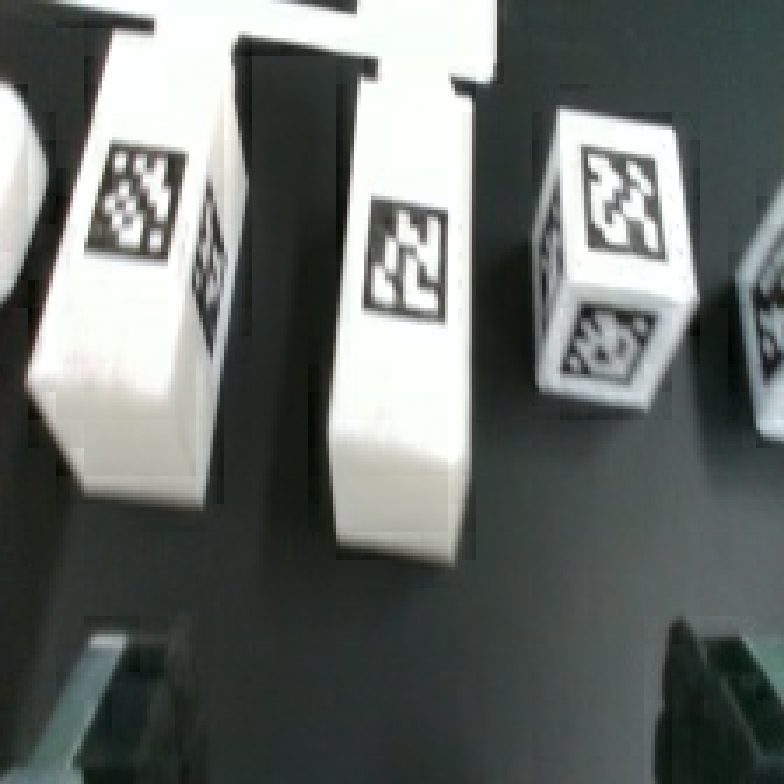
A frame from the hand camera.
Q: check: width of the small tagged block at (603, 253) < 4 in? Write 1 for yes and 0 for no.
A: 1
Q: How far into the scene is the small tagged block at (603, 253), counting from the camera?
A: 5.3 in
